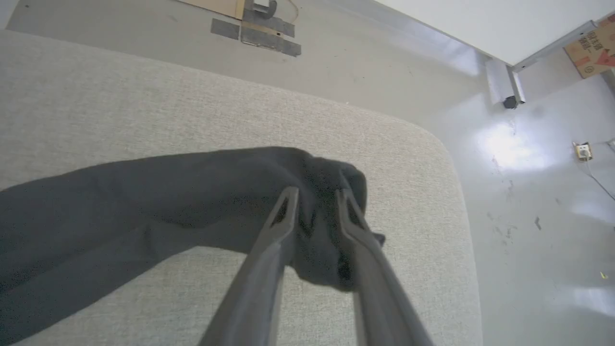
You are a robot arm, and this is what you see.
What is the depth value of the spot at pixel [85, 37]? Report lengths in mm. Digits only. 504
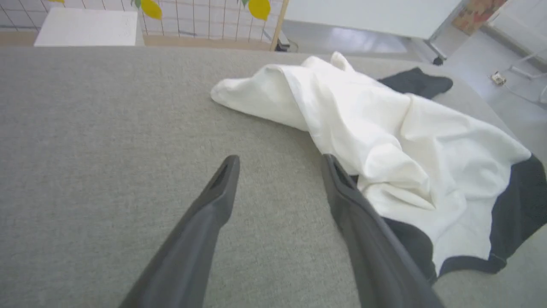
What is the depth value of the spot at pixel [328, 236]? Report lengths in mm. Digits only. 182
